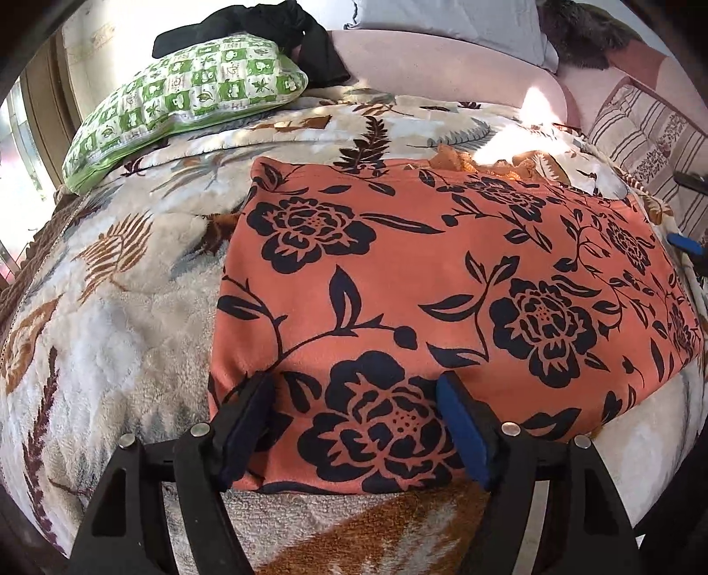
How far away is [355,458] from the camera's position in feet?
0.30

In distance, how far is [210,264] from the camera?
17.7 centimetres

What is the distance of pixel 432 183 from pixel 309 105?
1.275 ft

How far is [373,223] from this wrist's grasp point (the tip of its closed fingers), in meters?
0.09

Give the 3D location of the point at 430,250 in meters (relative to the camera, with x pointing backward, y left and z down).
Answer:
(-0.149, -0.044, -0.031)

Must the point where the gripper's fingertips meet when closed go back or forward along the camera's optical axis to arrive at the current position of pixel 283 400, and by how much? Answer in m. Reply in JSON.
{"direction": "back", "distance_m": 0.027}

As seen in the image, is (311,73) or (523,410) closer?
(523,410)

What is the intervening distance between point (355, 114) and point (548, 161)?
0.35m

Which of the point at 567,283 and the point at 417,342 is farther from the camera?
the point at 567,283

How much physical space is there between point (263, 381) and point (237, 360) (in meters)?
0.02

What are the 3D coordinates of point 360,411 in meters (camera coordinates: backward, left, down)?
(-0.101, -0.003, 0.042)

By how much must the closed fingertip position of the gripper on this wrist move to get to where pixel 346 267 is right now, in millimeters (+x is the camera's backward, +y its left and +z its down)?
(-8, 3, -53)

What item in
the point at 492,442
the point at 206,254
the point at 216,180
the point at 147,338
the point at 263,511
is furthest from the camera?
the point at 216,180

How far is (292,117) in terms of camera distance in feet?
1.28

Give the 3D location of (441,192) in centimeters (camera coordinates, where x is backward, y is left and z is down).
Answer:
(-19.1, -6.9, -8.7)

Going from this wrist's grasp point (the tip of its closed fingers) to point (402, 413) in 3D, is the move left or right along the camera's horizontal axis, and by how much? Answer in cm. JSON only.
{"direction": "right", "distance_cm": 2.0}

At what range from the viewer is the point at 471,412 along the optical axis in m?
0.08

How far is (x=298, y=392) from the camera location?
0.10 m

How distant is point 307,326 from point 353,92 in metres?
0.53

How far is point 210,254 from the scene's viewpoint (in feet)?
0.60

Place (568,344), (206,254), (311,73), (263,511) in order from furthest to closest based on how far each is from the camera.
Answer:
(311,73) → (206,254) → (568,344) → (263,511)

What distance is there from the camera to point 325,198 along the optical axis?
0.602 feet

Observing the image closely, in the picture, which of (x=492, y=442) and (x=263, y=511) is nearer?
(x=492, y=442)

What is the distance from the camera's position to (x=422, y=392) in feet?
0.34

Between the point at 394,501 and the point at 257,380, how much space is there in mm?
79

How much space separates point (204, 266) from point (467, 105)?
1.993 feet

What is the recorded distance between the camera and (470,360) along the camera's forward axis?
11.1 centimetres
